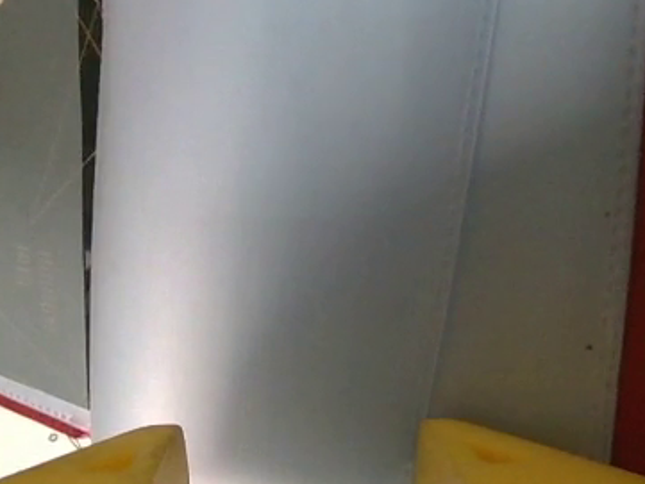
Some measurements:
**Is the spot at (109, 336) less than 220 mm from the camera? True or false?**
true

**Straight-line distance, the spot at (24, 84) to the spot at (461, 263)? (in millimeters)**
86 mm

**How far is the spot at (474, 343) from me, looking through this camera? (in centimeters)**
9.0 cm

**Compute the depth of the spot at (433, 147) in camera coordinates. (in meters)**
0.086 m

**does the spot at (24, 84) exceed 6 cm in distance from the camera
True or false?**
true

